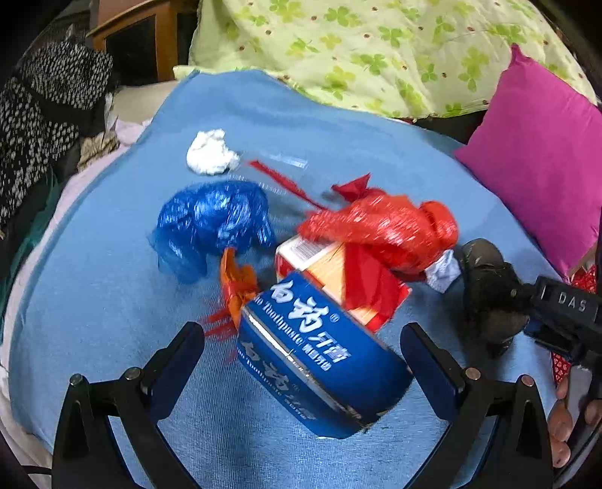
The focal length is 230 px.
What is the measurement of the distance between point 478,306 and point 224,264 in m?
0.203

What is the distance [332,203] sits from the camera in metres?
0.243

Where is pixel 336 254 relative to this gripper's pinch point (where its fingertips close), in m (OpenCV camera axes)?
(0.023, -0.037, 0.013)

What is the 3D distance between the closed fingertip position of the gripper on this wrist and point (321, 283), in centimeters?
2.4

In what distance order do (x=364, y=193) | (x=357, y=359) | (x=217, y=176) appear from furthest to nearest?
1. (x=217, y=176)
2. (x=364, y=193)
3. (x=357, y=359)

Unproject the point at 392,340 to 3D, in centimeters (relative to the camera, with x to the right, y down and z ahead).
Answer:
(6.9, 6.2, 15.7)

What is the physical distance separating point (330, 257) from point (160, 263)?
12.8 centimetres

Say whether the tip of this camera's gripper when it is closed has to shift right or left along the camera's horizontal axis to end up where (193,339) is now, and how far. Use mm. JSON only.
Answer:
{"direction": "left", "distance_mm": 47}

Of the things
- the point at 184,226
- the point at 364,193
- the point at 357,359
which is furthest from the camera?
the point at 364,193

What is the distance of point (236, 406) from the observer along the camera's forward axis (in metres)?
0.124

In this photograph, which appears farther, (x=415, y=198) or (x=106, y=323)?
(x=415, y=198)

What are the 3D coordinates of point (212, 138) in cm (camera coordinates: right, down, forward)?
(-10.9, -15.0, 24.6)

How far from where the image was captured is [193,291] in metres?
0.170

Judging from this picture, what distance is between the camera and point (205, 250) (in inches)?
6.82

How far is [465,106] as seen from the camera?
1.538ft

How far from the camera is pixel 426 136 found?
0.490 m

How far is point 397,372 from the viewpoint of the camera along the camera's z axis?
99 mm

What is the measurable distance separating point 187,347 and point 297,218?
0.168 metres

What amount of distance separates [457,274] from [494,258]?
4.5 cm

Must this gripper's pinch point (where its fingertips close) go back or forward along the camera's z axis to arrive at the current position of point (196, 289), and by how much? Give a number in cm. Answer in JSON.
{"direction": "forward", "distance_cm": 4.1}

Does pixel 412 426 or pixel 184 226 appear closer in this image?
pixel 412 426

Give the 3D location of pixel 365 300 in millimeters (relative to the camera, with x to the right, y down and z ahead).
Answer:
(35, 23, 121)

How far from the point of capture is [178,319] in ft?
0.506

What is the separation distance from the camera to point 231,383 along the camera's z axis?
133mm

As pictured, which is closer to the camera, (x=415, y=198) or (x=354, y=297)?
(x=354, y=297)

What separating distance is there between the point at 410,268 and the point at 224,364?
0.467 ft

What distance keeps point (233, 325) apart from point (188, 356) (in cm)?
7.3
